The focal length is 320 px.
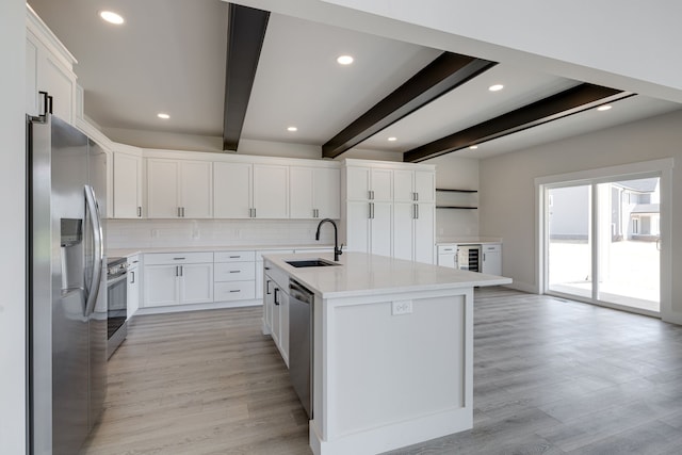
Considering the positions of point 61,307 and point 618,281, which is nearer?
point 61,307

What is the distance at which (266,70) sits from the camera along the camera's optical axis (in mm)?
3078

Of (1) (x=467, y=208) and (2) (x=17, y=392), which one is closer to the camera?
(2) (x=17, y=392)

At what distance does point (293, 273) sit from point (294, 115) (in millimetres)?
2767

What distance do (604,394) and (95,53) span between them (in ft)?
15.9

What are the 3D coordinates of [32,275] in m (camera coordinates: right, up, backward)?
(-1.25, -0.19, -1.32)

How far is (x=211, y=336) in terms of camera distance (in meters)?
3.63

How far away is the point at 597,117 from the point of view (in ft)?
14.1

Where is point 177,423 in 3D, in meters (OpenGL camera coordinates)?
(-1.04, -1.24, -2.05)

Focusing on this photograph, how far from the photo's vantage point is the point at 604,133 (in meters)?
4.85

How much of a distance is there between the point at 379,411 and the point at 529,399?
1.25 m

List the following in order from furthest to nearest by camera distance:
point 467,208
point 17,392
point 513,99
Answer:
point 467,208
point 513,99
point 17,392

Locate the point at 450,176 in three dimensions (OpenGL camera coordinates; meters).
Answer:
(2.30, 1.08, -6.84)

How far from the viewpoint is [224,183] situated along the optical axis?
16.6ft

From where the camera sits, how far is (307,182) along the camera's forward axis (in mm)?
5531

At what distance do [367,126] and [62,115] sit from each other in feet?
9.95

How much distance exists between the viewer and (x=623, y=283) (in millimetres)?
4930

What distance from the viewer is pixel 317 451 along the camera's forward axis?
1733 mm

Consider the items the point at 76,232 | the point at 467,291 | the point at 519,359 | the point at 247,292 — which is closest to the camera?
the point at 76,232

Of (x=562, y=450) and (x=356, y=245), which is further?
(x=356, y=245)

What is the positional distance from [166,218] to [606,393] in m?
5.49

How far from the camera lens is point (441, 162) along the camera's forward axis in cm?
677

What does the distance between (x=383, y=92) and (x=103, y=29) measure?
2.48 meters
